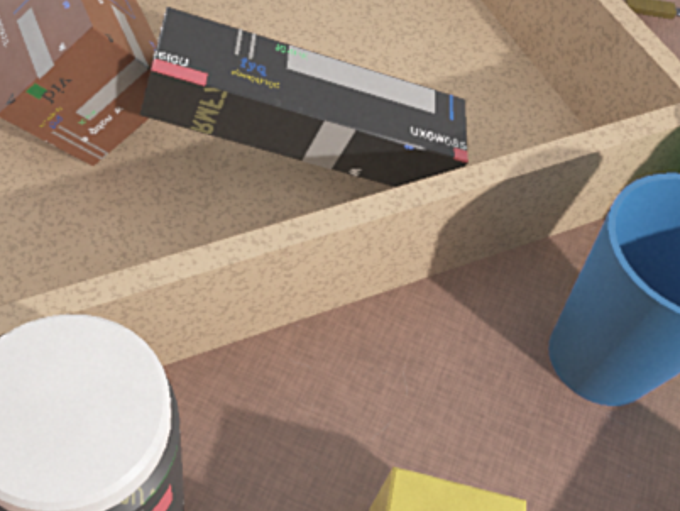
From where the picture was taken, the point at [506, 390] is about 0.429 m away.
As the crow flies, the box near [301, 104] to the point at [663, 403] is 0.242 m.
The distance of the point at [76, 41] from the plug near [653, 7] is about 0.425 m.
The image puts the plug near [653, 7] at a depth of 0.618 m.
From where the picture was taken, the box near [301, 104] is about 0.422 m away.
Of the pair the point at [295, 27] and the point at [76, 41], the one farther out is the point at [295, 27].
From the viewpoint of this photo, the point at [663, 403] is 0.438 m away.
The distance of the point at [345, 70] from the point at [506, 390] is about 0.189 m.
